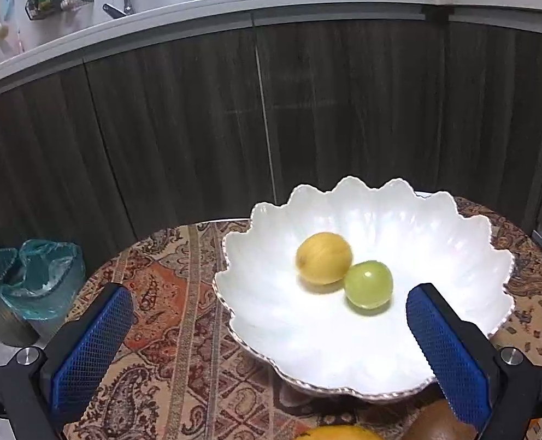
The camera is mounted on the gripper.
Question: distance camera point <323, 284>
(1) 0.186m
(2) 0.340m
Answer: 2

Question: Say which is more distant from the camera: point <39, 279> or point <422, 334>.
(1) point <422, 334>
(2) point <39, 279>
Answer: 2

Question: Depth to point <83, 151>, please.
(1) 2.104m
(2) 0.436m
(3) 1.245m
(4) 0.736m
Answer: 4

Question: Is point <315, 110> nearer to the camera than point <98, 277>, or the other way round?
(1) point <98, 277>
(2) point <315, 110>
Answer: 1

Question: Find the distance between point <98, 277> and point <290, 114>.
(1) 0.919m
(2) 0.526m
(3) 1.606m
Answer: 2

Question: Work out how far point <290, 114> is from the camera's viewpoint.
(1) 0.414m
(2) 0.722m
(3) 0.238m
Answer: 2

